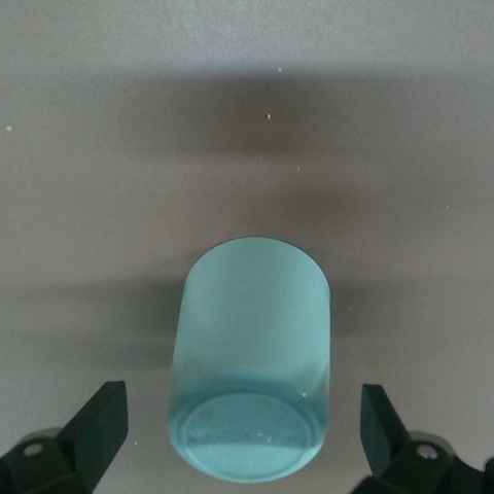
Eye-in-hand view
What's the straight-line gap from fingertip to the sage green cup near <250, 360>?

About 40 mm

